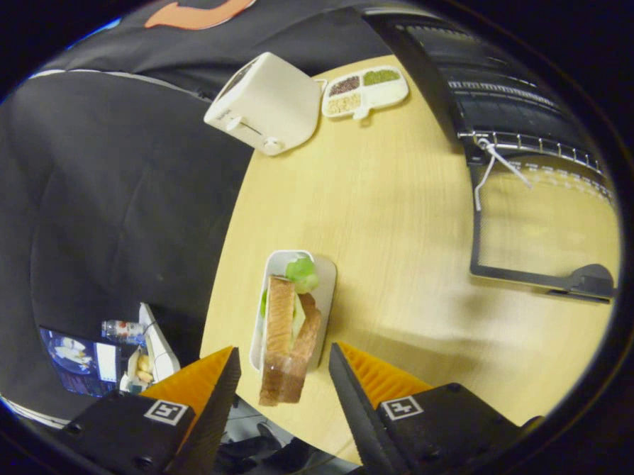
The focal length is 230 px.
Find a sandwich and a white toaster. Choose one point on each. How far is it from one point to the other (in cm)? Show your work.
Sandwich: at (288, 310), depth ≈ 14.7 cm
White toaster: at (264, 110), depth ≈ 23.1 cm
Difference across the image ≈ 25.8 cm
Depth difference = 23.1 - 14.7 = 8.4 cm
Total distance = √(difference across the image² + depth difference²) = √(25.8² + 8.4²) = 27.1 cm
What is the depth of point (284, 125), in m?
0.26
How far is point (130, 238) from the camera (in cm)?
67.7
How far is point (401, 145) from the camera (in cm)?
22.1
